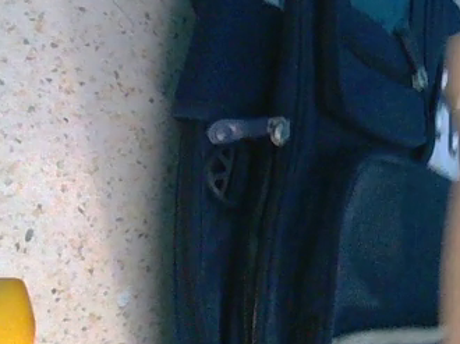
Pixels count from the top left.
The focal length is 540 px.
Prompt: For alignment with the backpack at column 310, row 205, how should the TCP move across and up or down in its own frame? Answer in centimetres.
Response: right 2.0, down 9.2

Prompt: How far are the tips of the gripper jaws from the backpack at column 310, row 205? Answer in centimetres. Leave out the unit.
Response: 18.2

